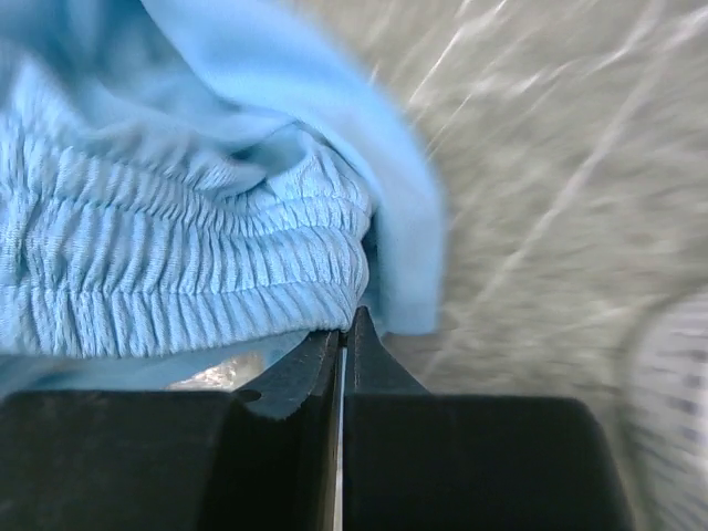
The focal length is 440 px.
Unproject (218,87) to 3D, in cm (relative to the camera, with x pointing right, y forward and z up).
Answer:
(-7.1, 21.2, 8.6)

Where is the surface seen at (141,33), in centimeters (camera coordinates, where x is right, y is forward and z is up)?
(-11.1, 21.6, 11.5)

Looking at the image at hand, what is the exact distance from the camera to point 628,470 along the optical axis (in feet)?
0.83

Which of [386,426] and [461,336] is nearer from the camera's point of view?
[386,426]

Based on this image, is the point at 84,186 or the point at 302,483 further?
the point at 84,186

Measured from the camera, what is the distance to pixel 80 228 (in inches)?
6.22

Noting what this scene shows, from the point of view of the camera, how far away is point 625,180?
25.7 cm

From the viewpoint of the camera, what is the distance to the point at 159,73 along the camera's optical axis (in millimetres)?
217

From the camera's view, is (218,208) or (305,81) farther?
(305,81)

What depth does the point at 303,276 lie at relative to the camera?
6.21 inches

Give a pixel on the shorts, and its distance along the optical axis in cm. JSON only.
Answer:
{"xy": [278, 66], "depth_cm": 20.8}

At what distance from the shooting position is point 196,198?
18.1cm

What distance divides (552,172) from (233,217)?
182mm

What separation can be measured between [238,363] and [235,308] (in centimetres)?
7.5

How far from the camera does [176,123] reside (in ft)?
0.63

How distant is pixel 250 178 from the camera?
192 millimetres

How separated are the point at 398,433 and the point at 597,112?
0.924ft

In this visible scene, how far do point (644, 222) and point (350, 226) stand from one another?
194 mm
